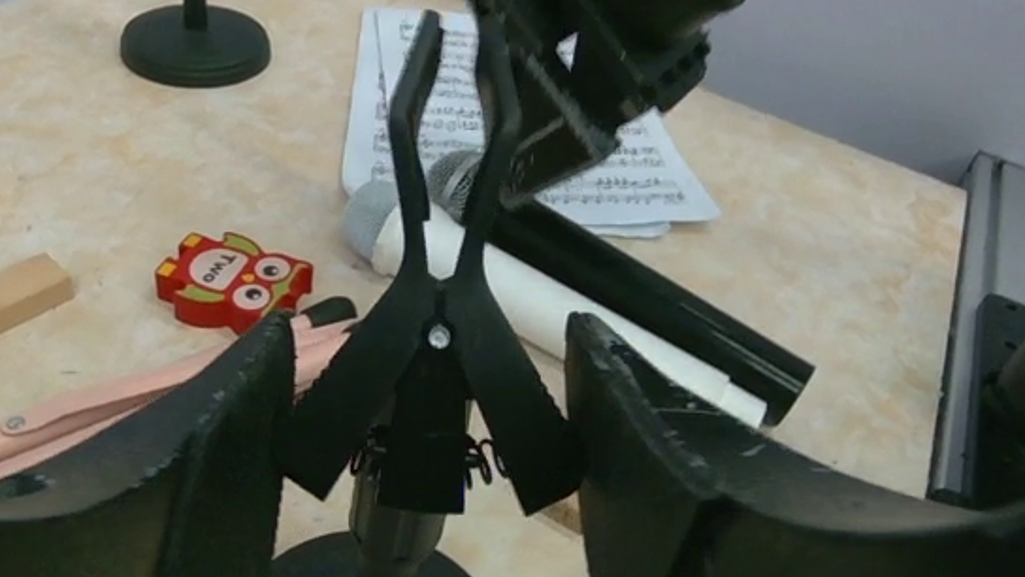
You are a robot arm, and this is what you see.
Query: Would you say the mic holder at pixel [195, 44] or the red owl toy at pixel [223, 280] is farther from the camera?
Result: mic holder
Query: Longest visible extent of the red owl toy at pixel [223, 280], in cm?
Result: 7.4
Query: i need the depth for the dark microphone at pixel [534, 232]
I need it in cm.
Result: 44.7
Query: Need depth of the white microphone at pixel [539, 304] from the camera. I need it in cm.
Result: 41.4
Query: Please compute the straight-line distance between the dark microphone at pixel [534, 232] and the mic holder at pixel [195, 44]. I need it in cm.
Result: 30.8
